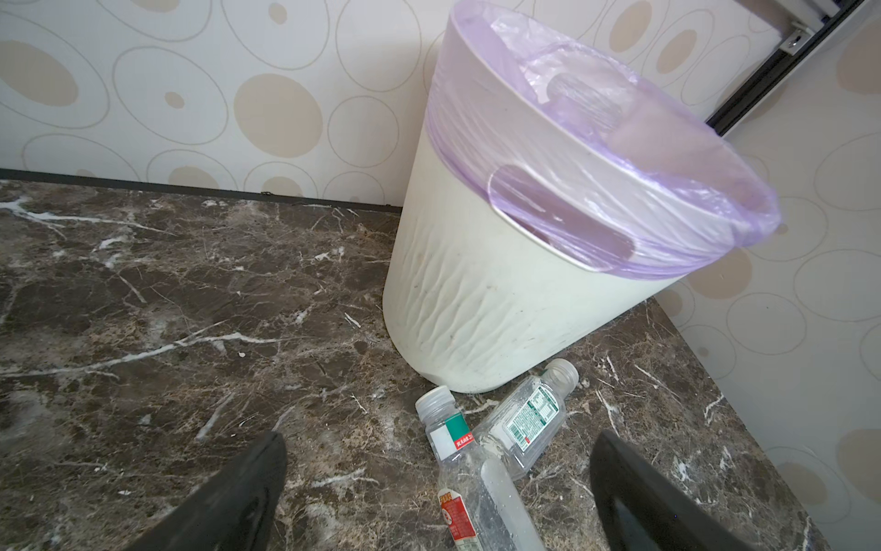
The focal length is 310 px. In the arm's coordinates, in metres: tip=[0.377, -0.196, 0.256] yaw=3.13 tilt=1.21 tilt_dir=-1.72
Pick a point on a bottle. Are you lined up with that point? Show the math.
Bottle: at (487, 519)
Where the gripper would land if lowered vertically: (339, 527)
Offset right in the picture ~ 0.114 m
Offset up in the picture ~ 0.003 m
Picture right, in the arm's axes = (cos(yaw), sin(yaw)) = (cos(3.13), sin(3.13)) = (-1.000, 0.012)
Picture up, in the arm's axes = (-sin(yaw), cos(yaw)) = (-0.012, -1.000)
Move = offset right * picture right + offset up * picture up = 0.114 * (-1.000, 0.012) + 0.003 * (-0.012, -1.000) = (-0.114, -0.002) m
Goal = tip + move = (0.377, -0.196) + (-0.114, -0.002) = (0.263, -0.198) m
Distance to move = sqrt((-0.114)**2 + (-0.002)**2) = 0.114 m
Lined up (within 0.02 m)? 0.114 >= 0.02, so no
